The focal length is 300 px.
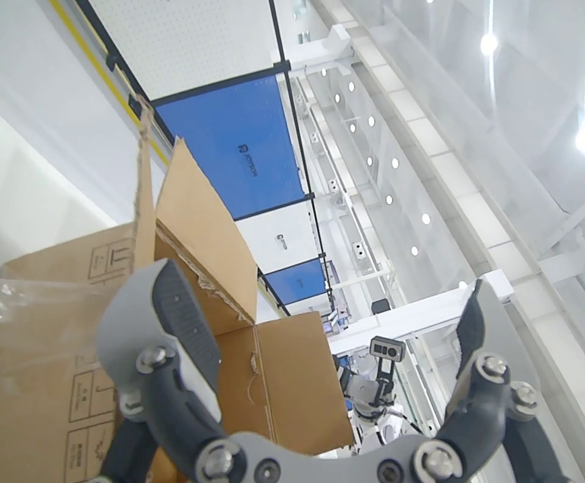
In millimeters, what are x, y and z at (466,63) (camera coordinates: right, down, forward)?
(3043, -3173, 4969)

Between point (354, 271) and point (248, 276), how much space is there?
22.798ft

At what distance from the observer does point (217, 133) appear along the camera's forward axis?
2527mm

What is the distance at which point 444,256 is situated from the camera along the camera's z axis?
5827 millimetres

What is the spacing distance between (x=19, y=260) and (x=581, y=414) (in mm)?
5747

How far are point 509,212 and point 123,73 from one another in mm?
5651

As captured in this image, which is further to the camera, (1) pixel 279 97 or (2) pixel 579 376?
(2) pixel 579 376

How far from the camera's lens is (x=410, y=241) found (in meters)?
7.213

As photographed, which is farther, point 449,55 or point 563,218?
point 449,55

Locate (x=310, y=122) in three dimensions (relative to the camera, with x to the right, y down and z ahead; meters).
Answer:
(0.525, -3.443, 8.780)

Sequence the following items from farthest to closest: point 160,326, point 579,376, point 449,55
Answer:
1. point 449,55
2. point 579,376
3. point 160,326

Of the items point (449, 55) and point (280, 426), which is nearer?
point (280, 426)

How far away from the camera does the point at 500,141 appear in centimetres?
468.3

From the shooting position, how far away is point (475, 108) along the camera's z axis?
5.025 m

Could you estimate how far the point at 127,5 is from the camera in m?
1.791

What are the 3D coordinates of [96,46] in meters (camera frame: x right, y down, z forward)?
(-1.203, -1.193, 1.941)

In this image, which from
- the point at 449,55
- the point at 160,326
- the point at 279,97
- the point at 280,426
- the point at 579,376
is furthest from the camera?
the point at 449,55

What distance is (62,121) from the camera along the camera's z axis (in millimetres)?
1467

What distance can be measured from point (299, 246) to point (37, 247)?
3.671m

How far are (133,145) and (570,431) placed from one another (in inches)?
255.96

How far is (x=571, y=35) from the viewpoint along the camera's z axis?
3.279 meters

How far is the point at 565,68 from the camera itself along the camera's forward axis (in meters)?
3.477

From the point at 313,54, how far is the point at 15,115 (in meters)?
7.429
